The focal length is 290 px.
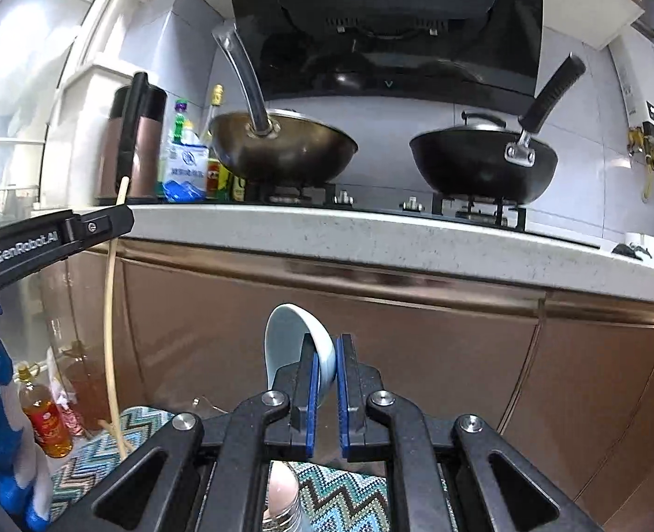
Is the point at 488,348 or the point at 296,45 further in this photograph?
the point at 296,45

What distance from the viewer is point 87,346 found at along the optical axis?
0.460 metres

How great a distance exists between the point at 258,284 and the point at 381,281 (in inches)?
5.26

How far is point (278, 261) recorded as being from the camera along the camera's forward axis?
0.976 ft

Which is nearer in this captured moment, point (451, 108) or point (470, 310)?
point (470, 310)

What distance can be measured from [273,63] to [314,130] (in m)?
0.483

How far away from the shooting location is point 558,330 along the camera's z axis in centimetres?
23.7

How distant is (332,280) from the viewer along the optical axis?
28.8cm

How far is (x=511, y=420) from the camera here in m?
0.266

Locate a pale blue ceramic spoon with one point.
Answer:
(293,347)

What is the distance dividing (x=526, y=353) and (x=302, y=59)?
881 mm

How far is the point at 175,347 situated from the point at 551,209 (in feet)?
3.340

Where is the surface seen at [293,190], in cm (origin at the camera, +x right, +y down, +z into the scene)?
(-7.2, -16.4, 60.7)

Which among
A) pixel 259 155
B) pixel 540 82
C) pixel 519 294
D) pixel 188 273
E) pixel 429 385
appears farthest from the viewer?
pixel 540 82

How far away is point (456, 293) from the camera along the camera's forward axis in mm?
260

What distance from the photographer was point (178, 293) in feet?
1.134

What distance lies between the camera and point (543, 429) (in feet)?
0.840

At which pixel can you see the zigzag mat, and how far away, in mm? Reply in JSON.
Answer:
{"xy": [345, 506], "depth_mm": 262}

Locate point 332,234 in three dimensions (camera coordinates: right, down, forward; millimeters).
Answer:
(5, -30, 273)
